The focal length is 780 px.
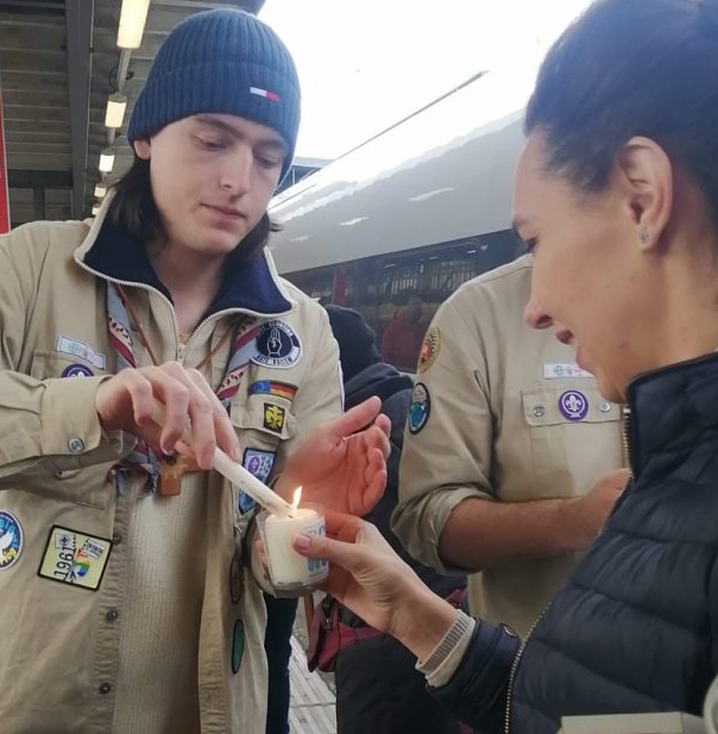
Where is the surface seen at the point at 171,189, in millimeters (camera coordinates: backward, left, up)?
(-1516, 366, 346)

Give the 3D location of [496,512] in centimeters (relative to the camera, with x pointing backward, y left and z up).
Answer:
(-162, -28, -30)

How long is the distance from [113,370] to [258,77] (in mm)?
651

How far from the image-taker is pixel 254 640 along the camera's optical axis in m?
1.57

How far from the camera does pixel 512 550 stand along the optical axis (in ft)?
5.25

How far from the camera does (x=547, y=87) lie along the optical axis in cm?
98

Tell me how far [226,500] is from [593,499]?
2.27 ft

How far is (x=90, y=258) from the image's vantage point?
1416 millimetres

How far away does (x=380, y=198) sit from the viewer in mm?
6264

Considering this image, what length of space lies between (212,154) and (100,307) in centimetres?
38

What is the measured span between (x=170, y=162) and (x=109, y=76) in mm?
9038

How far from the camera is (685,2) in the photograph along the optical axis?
87 centimetres

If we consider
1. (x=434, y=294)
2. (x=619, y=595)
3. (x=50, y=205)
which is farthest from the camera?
(x=50, y=205)

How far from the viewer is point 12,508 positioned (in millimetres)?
1329

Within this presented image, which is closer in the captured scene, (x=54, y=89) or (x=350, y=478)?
(x=350, y=478)

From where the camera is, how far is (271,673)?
3.11 metres

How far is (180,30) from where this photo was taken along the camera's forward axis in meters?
1.67

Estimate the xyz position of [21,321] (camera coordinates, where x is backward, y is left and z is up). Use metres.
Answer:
(-1.36, 0.59, 0.08)

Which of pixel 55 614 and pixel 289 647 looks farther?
pixel 289 647

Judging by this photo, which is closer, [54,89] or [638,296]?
[638,296]

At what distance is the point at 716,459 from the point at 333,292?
6668mm

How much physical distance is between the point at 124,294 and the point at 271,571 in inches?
23.0

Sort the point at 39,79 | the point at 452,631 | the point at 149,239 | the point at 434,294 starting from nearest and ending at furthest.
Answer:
the point at 452,631 → the point at 149,239 → the point at 434,294 → the point at 39,79
